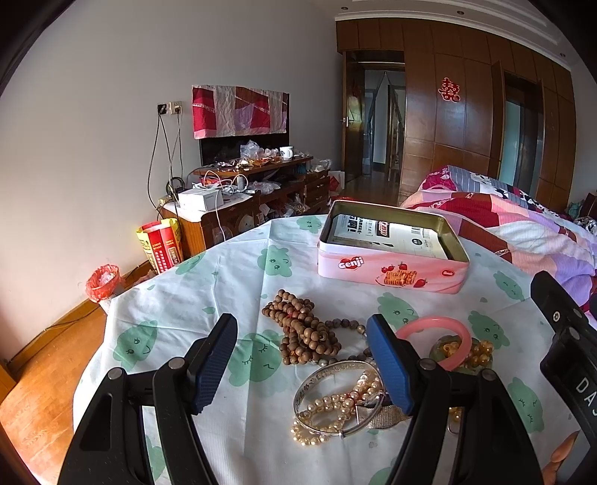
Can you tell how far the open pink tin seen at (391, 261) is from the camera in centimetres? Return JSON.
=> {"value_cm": 25.2}
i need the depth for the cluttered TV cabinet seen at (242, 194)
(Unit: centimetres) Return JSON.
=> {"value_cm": 125.7}
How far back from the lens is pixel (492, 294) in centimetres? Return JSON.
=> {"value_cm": 23.4}
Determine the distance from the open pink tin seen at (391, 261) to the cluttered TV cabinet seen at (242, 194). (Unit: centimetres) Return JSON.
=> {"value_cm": 115.8}
